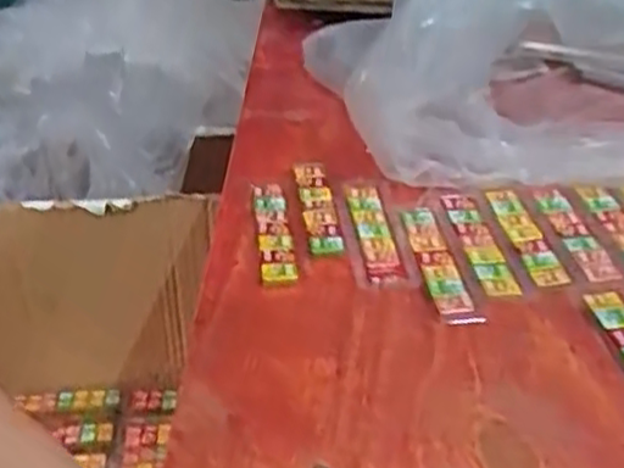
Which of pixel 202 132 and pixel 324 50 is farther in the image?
pixel 202 132

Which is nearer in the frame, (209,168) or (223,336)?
(223,336)

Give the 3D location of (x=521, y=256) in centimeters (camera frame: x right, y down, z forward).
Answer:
(15.2, 1.6, 59.2)

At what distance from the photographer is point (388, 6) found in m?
0.847

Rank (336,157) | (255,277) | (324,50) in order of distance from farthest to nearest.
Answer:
(324,50), (336,157), (255,277)

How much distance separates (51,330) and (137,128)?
342 millimetres

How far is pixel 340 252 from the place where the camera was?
23.53 inches

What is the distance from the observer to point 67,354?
88.2 centimetres

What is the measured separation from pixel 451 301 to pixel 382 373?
0.270 ft

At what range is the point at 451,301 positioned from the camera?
55.8 cm

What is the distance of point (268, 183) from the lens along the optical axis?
67.0cm

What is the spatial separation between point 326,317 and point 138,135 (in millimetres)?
638

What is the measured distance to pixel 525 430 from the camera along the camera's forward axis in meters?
0.476

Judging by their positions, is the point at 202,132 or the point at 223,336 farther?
the point at 202,132

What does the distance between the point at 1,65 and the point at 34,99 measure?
0.522 m

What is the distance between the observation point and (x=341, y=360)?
0.516m

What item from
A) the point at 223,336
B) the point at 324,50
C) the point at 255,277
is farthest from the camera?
the point at 324,50

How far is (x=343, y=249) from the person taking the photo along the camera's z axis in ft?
1.971

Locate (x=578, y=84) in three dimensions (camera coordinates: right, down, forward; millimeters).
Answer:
(265, -149, 815)

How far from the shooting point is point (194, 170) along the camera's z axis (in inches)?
46.30

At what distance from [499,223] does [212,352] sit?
0.253 meters

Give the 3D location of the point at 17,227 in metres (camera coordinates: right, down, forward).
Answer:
(-0.296, -0.007, 0.796)

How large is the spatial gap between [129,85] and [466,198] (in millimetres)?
623
